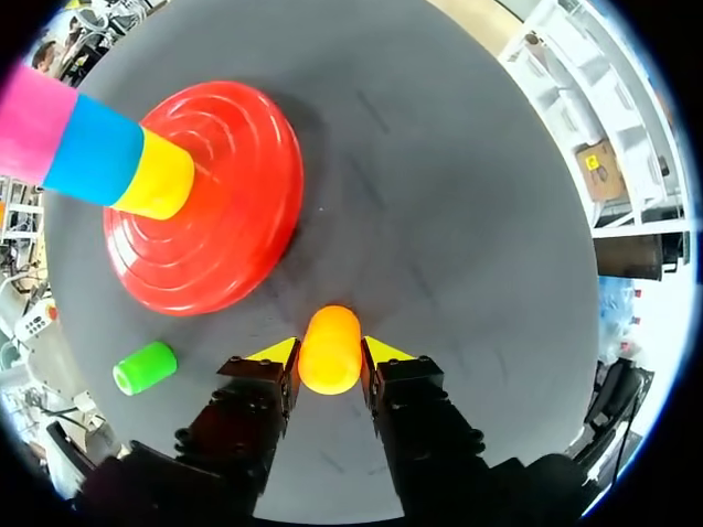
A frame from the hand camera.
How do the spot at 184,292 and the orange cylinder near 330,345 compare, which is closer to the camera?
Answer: the orange cylinder near 330,345
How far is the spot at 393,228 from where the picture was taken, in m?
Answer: approx. 0.139 m
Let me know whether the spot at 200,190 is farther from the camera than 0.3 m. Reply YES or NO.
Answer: NO
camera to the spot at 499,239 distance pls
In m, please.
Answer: approx. 0.142 m
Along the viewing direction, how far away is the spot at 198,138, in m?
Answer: approx. 0.108 m
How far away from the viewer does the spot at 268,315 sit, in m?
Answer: approx. 0.137 m
